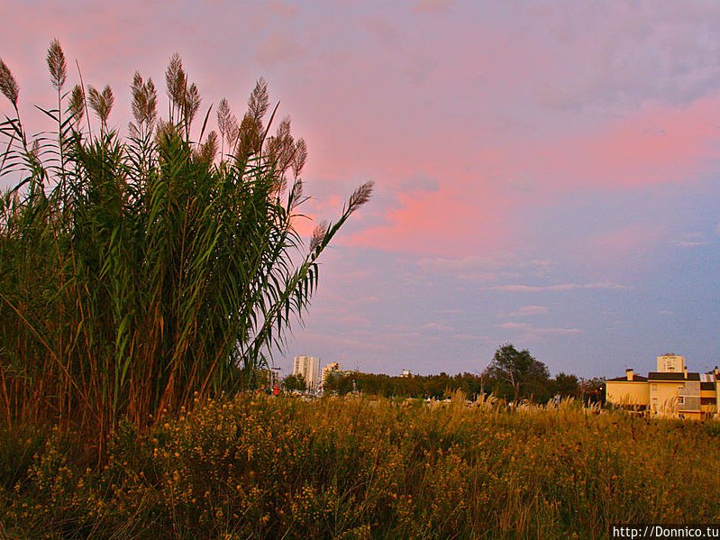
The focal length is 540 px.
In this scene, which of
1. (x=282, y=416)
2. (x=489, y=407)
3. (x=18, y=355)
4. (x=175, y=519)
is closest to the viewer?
(x=175, y=519)

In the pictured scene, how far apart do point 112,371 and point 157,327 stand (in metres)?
0.44

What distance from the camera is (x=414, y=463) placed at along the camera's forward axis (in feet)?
12.8

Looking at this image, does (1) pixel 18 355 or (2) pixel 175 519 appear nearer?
(2) pixel 175 519

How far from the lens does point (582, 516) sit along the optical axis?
143 inches

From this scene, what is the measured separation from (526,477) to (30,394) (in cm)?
406

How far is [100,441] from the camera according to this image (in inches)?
143

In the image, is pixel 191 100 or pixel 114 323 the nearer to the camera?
pixel 114 323

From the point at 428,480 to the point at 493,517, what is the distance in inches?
17.7

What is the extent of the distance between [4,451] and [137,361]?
3.13 ft

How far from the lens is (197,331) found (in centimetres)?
391

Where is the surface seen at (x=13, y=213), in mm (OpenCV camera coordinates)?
(-3403, -557, 5314)

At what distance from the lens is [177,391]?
3.90 m

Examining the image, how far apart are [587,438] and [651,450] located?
80cm

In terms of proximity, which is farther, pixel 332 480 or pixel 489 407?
pixel 489 407

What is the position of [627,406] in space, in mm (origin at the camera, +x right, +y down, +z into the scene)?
(5263, 2676, 10509)

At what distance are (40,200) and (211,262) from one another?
1528mm

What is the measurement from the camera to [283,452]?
2986 mm

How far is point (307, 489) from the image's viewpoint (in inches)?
107

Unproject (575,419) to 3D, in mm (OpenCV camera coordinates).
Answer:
(3262, 2266, 8103)

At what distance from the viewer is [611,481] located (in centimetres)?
391

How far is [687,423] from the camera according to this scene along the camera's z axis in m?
10.3

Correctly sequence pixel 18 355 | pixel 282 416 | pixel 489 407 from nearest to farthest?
pixel 282 416 → pixel 18 355 → pixel 489 407
